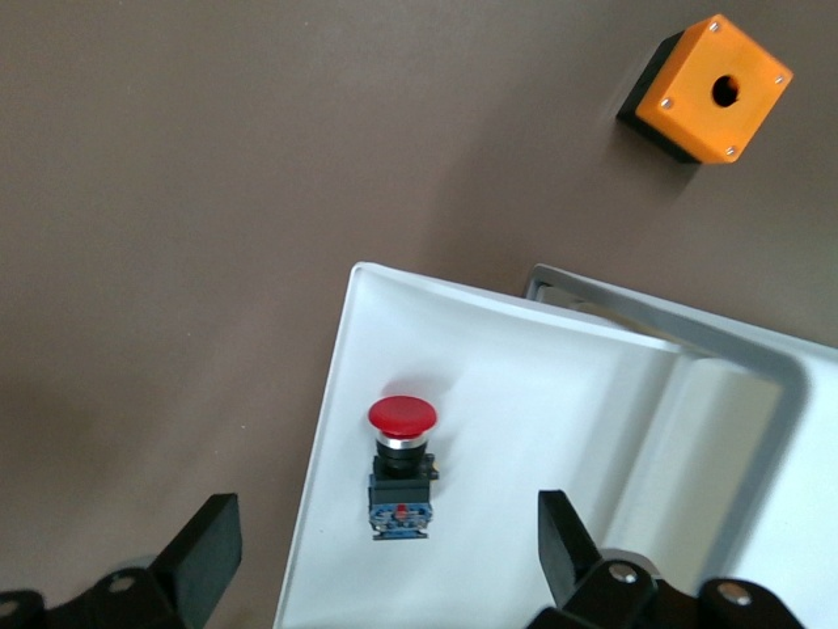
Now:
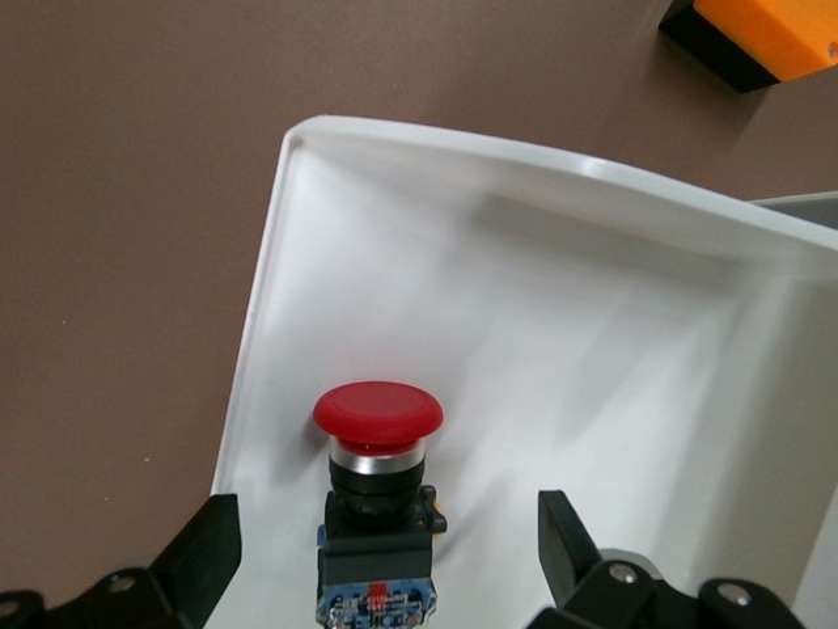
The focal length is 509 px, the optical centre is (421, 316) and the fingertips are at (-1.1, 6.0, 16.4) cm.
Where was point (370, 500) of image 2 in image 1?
[397, 462]
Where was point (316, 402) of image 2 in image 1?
[369, 409]
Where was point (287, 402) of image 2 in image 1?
[353, 407]
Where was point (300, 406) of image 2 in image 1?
[360, 409]
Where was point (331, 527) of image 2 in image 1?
[376, 475]
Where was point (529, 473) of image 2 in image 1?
[491, 446]
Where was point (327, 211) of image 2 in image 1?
[377, 304]
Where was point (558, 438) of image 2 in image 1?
[509, 428]
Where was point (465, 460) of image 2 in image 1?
[452, 440]
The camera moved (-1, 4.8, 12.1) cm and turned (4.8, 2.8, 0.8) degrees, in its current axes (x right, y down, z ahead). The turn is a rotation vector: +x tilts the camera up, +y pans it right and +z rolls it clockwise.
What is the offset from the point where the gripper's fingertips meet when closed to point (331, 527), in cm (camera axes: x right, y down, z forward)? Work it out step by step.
Same point in image 1: (376, 475)
Lens distortion: small
With the camera's turn undone = (376, 475) rotated by (-4.8, -2.8, -0.8) degrees = (352, 525)
Shift in x = 352 - 331 = 21 px
Pixels from centre = 352 - 421 = -69 px
Depth = (focal length * move right - pixels from centre * move ahead) / shift = (509 * (-1) - (-69) * 12.1) / 21 = (-509 - (-834.9)) / 21 = 325.9 / 21 = 15.5 cm
Right of the camera = (x - centre x) * depth / focal length = (331 - 421) * 15.5 / 509 = -2.7 cm
Down from the camera = (y - centre y) * depth / focal length = (527 - 316) * 15.5 / 509 = 6.4 cm
Offset = (right, down, depth) - fingertips = (-2.7, 6.4, 15.5) - (-1.1, 6.0, 16.4) = (-1.6, 0.4, -0.9) cm
Between the fingers? yes
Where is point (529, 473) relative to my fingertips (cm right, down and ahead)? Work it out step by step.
Same point in image 1: (491, 446)
Lens distortion: small
With the camera's turn undone = (491, 446) rotated by (-4.8, -2.8, -0.8) degrees = (469, 491)
Shift in x = 469 - 529 = -60 px
Pixels from centre = 469 - 421 = 48 px
Depth = (focal length * move right - pixels from centre * move ahead) / shift = (509 * (-1) - 48 * 12.1) / (-60) = (-509 - 580.8) / (-60) = -1089.8 / (-60) = 18.2 cm
Right of the camera = (x - centre x) * depth / focal length = (529 - 421) * 18.2 / 509 = 3.9 cm
Down from the camera = (y - centre y) * depth / focal length = (473 - 316) * 18.2 / 509 = 5.6 cm
Offset = (right, down, depth) - fingertips = (3.9, 5.6, 18.2) - (-1.1, 6.0, 16.4) = (5.0, -0.4, 1.8) cm
Between the fingers? no
